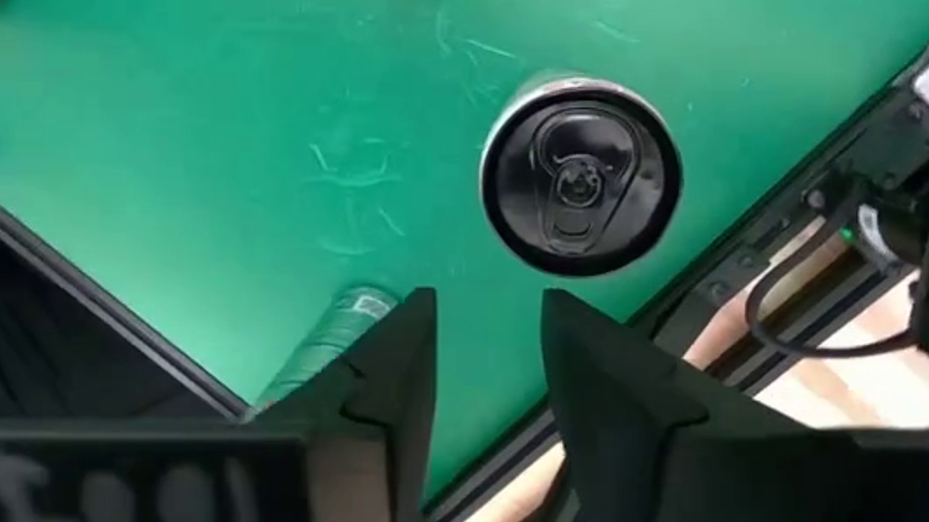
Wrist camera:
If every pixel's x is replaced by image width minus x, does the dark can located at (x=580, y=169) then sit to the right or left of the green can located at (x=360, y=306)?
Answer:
Left
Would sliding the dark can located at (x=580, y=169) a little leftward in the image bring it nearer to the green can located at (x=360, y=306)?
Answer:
Yes
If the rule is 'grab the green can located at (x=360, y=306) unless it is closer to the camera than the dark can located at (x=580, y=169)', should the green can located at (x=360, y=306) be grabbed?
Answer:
Yes
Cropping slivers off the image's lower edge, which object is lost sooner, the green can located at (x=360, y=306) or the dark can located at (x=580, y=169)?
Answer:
The green can
